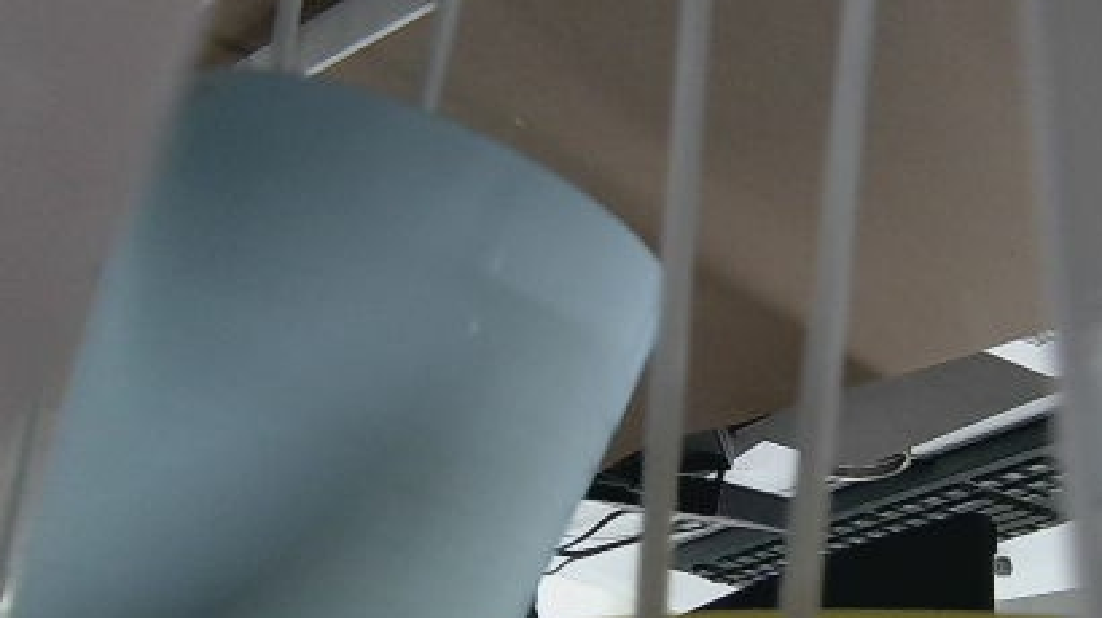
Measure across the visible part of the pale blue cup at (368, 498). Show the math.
True size: about 6.3 cm
Opposite edges: (78, 363), (536, 577)
Apparent size = sqrt((536 - 78)^2 + (577 - 363)^2) = 506 px
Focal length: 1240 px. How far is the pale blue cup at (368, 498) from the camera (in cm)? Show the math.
Depth = focal length * true size / apparent size = 1240 * 6.3 / 506 = 15.4 cm
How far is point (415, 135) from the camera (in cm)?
15.4
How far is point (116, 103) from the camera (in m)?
0.152
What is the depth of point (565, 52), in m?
0.268
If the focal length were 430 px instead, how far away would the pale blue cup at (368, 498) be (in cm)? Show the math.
Depth = focal length * true size / apparent size = 430 * 6.3 / 506 = 5.4 cm
